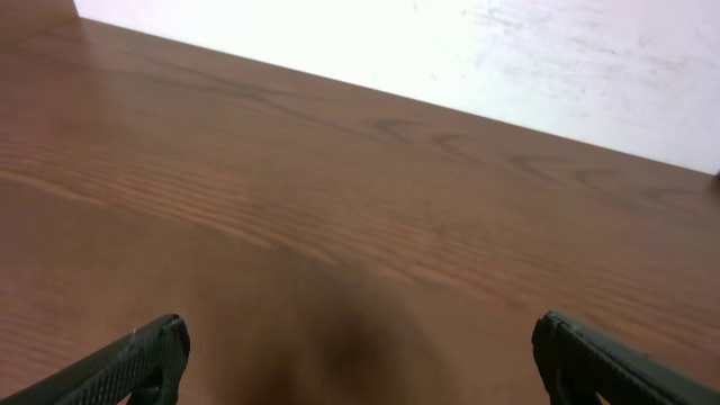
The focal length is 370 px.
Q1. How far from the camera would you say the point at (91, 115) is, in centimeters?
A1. 42.2 centimeters

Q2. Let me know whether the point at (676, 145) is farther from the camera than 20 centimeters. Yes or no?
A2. yes

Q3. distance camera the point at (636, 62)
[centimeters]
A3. 50.0 centimeters

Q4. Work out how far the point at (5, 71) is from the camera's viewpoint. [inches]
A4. 17.8 inches

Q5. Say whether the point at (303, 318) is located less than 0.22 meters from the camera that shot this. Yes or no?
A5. no

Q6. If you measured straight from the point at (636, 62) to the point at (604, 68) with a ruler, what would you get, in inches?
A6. 1.5 inches

